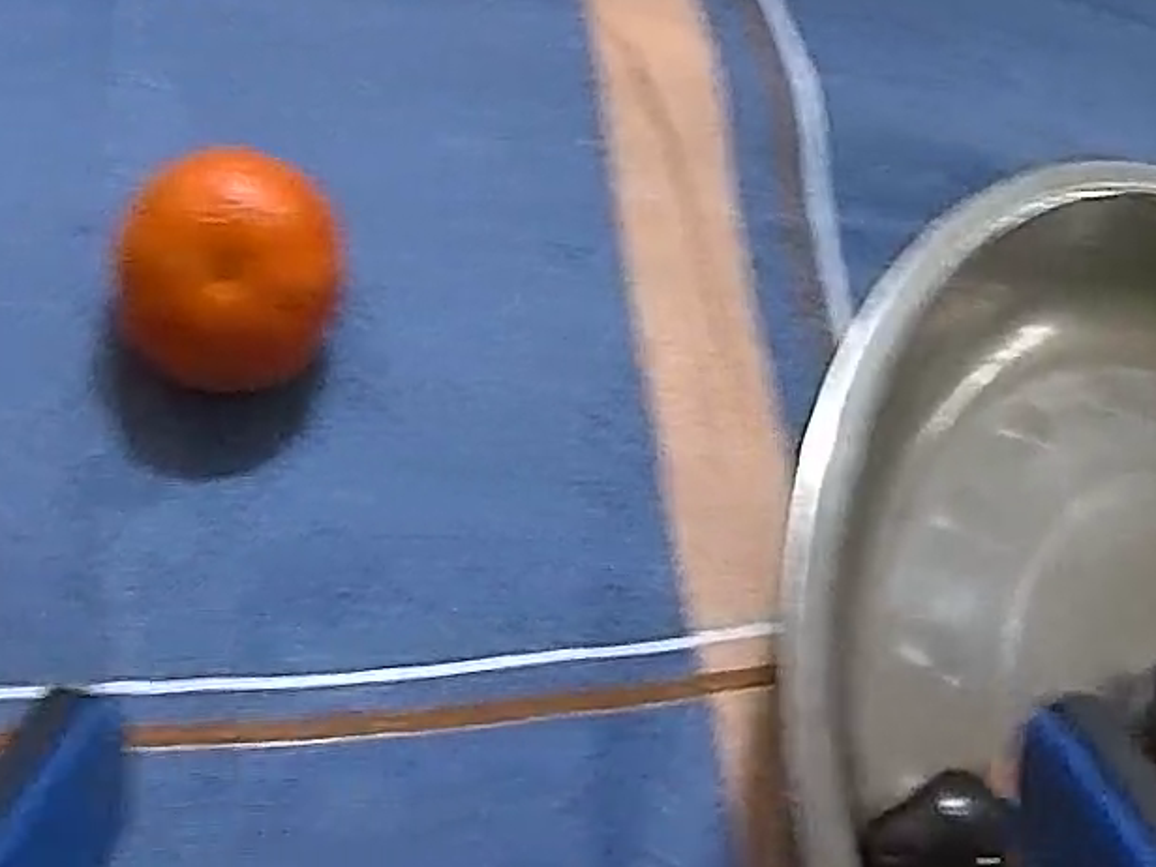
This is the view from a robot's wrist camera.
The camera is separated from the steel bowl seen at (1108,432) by 230 mm.
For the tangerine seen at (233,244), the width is 35 mm.
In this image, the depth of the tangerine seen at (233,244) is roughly 161 mm.
